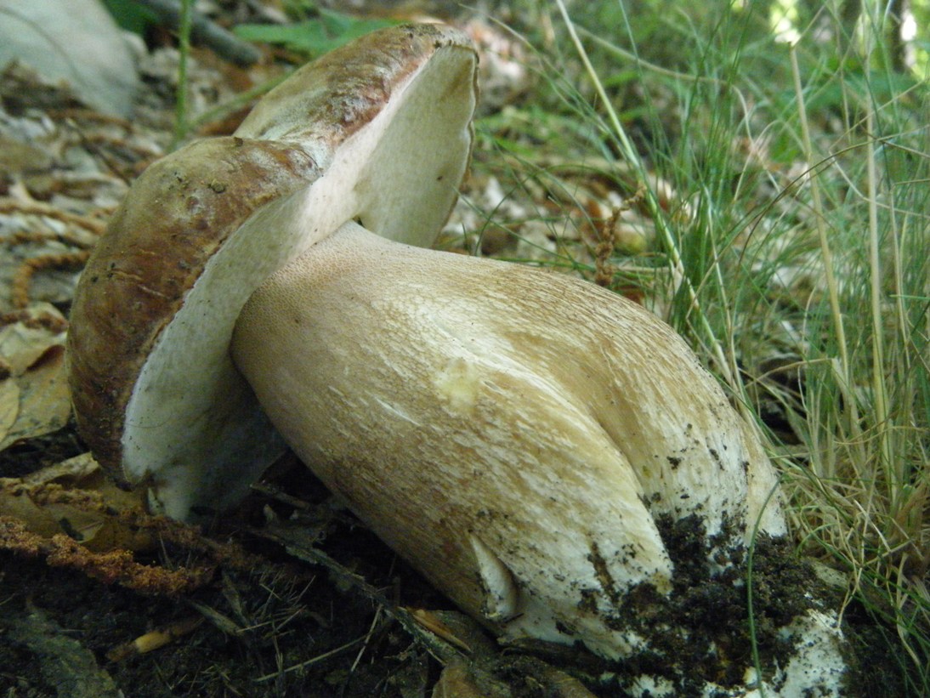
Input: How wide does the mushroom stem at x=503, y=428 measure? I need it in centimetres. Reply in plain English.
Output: The mushroom stem at x=503, y=428: about 6.5 centimeters.
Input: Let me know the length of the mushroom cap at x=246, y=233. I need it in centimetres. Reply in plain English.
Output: Best guess, 11.2 centimeters.
